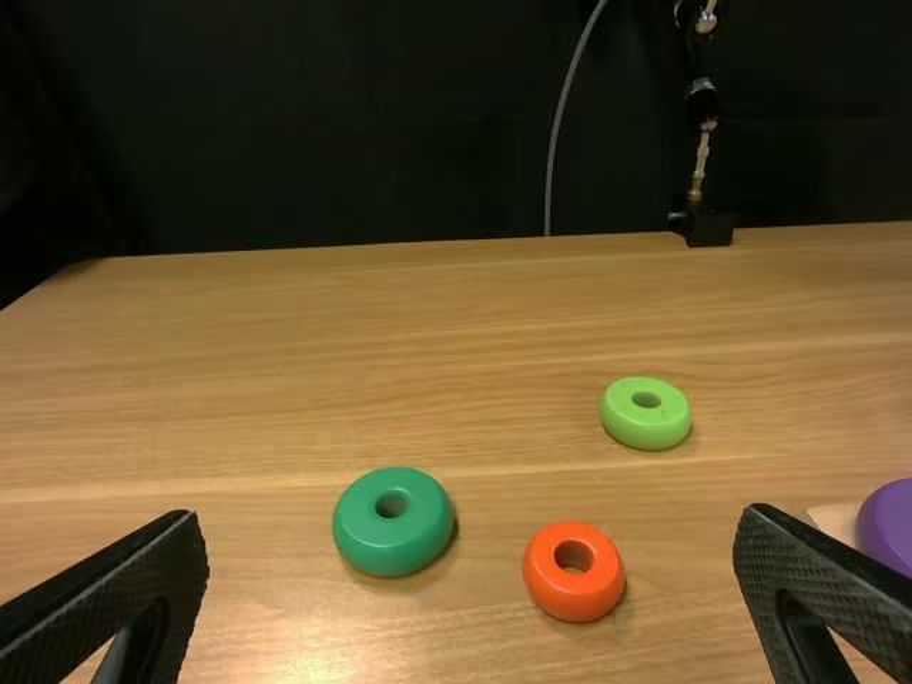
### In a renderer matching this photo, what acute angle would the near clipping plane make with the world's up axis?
31°

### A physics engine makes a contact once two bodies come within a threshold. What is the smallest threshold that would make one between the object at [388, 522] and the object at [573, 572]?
0.038 m

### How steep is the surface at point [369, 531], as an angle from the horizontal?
2°

